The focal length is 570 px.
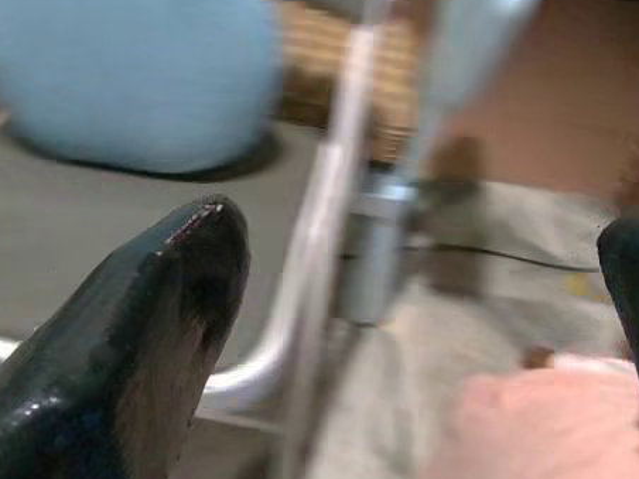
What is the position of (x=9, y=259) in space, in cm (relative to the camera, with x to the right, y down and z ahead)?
(-26.2, 1.6, 51.3)

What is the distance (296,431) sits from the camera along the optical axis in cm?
69.6

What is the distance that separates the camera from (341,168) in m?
0.569

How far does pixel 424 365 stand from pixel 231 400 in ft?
1.816

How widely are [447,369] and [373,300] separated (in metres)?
0.168

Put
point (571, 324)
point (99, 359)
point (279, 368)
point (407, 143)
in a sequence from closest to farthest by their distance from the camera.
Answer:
point (99, 359) < point (279, 368) < point (407, 143) < point (571, 324)

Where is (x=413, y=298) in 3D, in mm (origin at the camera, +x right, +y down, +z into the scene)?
(171, 108, 1032)

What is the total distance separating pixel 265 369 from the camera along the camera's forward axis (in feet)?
1.539

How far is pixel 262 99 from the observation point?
1.732 feet

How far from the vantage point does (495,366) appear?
957 mm

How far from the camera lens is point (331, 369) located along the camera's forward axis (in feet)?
3.002

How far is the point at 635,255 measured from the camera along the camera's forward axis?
0.085m

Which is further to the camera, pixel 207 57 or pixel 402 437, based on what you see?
pixel 402 437

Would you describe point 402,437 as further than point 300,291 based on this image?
Yes

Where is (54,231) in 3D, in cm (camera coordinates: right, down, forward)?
(-23.7, -0.8, 53.7)

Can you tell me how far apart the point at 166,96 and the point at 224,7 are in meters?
0.098

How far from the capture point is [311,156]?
2.131ft

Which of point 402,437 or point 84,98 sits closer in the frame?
point 84,98

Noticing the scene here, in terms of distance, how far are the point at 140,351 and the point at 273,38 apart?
0.474 metres

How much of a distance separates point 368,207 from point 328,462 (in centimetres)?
36.8

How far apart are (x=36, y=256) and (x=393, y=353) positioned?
1.953ft

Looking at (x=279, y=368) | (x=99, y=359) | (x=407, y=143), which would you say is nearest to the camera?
(x=99, y=359)

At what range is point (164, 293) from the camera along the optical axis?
0.074 m
